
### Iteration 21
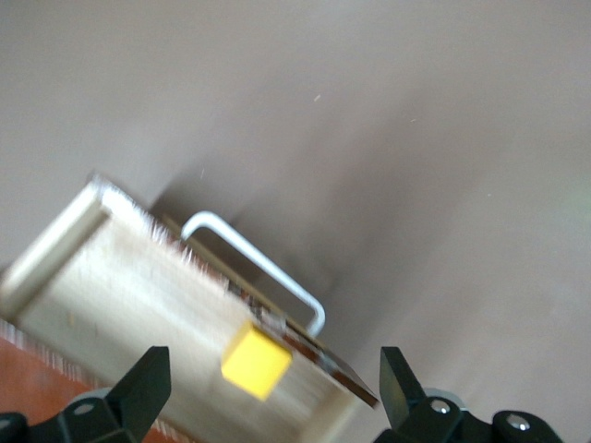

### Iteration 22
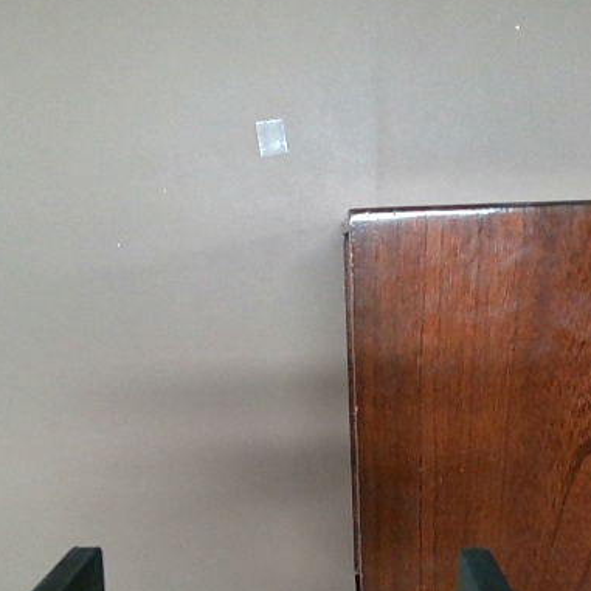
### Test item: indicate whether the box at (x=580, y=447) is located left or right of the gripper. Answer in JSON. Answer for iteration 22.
{"result": "right"}

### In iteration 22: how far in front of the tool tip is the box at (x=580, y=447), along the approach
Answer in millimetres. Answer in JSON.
{"result_mm": 188}

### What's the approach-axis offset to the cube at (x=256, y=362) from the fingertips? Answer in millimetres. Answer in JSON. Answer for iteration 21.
{"result_mm": 163}

